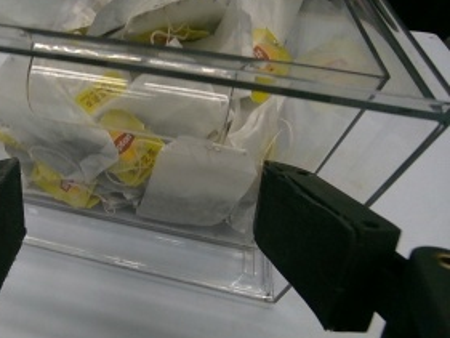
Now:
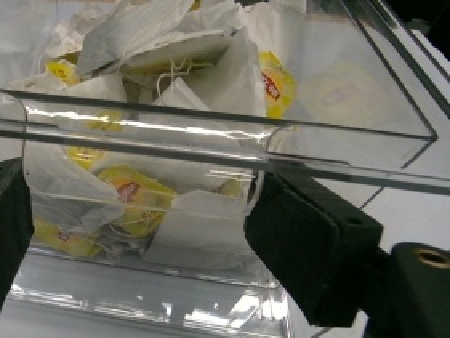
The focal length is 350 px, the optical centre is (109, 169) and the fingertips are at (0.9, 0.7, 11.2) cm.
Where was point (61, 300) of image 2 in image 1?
[65, 247]
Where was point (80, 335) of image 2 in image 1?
[81, 279]
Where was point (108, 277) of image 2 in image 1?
[106, 231]
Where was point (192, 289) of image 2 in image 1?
[182, 246]
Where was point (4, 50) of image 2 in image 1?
[24, 21]
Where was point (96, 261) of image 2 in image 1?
[95, 214]
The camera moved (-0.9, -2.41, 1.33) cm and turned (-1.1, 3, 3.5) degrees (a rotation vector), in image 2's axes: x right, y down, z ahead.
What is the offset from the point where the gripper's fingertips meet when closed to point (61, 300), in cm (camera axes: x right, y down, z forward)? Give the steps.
Same point in image 1: (65, 247)
Lens distortion: small
With the camera's turn undone = (65, 247) rotated by (1.1, -3, -3.5) degrees = (51, 244)
Shift in y = 244 - 300 = -56 px
Pixels from centre = 244 - 169 = 75 px
Depth = (focal length * move down - pixels from centre * move ahead) / shift = (350 * (-2.41) - 75 * 1.33) / (-56) = (-843.5 - 99.75) / (-56) = -943.25 / (-56) = 16.8 cm
Right of the camera = (x - centre x) * depth / focal length = (61 - 109) * 16.8 / 350 = -2.3 cm
Down from the camera = (y - centre y) * depth / focal length = (300 - 169) * 16.8 / 350 = 6.3 cm
Offset = (right, down, depth) - fingertips = (-2.3, 6.3, 16.8) - (0.9, 0.7, 11.2) = (-3.2, 5.6, 5.6) cm
Between the fingers? no
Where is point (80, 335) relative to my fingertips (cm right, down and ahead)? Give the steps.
Same point in image 1: (81, 279)
Lens distortion: small
With the camera's turn undone = (81, 279) rotated by (1.1, -3, -3.5) degrees = (69, 274)
Shift in y = 274 - 335 = -61 px
Pixels from centre = 274 - 169 = 105 px
Depth = (focal length * move down - pixels from centre * move ahead) / shift = (350 * (-2.41) - 105 * 1.33) / (-61) = (-843.5 - 139.65) / (-61) = -983.15 / (-61) = 16.1 cm
Right of the camera = (x - centre x) * depth / focal length = (80 - 109) * 16.1 / 350 = -1.3 cm
Down from the camera = (y - centre y) * depth / focal length = (335 - 169) * 16.1 / 350 = 7.6 cm
Offset = (right, down, depth) - fingertips = (-1.3, 7.6, 16.1) - (0.9, 0.7, 11.2) = (-2.2, 6.9, 4.9) cm
Between the fingers? no
